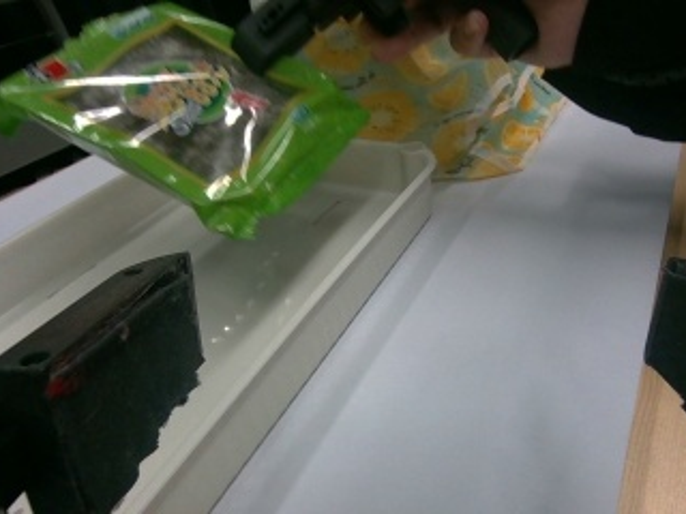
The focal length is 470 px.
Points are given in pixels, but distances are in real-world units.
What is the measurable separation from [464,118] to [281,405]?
0.221 meters

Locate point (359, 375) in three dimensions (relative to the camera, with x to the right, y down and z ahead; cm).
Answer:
(0.8, 5.4, 21.1)

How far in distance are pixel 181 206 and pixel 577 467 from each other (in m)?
0.311

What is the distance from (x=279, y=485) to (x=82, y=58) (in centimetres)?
22.9

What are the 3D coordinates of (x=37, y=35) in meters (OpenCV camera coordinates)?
(-0.778, -0.568, 1.237)

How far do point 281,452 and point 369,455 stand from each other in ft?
0.117

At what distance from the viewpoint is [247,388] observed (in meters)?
0.175

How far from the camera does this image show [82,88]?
0.775ft

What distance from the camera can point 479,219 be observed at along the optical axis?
29.2 cm

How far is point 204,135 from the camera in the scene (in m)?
0.232

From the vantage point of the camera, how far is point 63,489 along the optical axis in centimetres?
6.4

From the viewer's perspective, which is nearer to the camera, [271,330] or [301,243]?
[271,330]

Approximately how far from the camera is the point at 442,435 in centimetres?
18.0

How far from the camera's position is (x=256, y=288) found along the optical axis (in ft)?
0.894

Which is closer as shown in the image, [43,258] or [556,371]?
[556,371]

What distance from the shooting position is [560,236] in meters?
0.264

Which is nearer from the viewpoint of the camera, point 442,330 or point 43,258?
point 442,330

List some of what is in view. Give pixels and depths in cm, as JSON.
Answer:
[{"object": "yellow patterned bag", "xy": [449, 101], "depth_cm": 30.7}, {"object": "green snack packet", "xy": [179, 106], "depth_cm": 23.8}, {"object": "white tray", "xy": [333, 243], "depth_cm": 29.4}]
